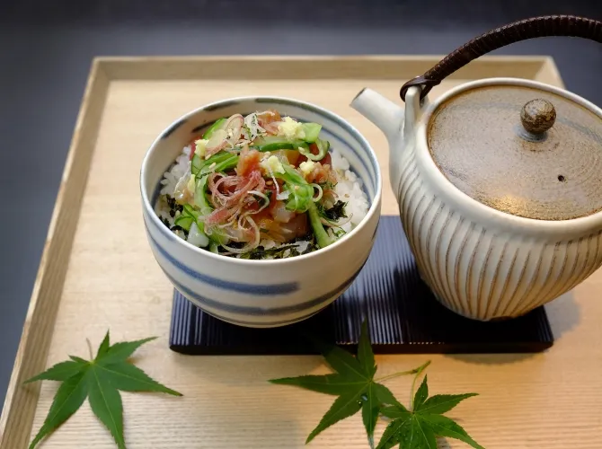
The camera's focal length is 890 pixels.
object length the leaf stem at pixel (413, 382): 2.6 centimetres
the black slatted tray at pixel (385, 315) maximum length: 19.2 centimetres
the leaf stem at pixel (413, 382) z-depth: 44.6 centimetres
